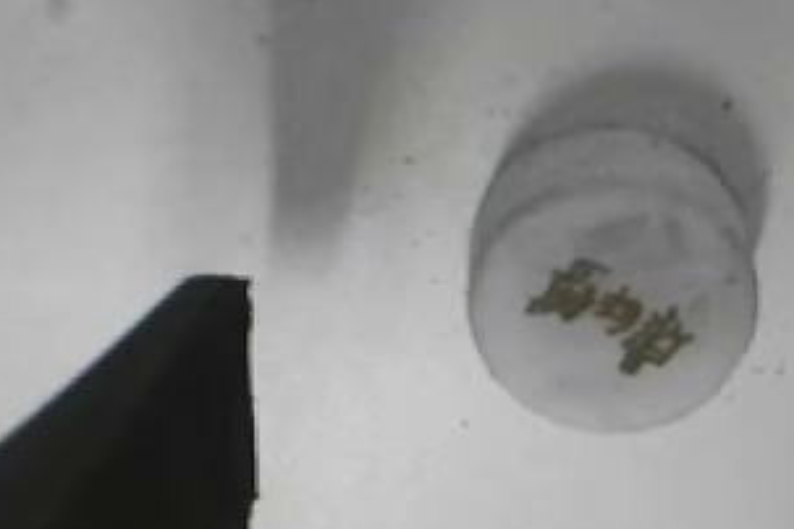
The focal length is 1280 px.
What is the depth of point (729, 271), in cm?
12.8
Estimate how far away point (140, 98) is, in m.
0.132
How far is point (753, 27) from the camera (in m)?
0.128
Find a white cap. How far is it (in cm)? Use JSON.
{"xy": [614, 276], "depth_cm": 12.6}
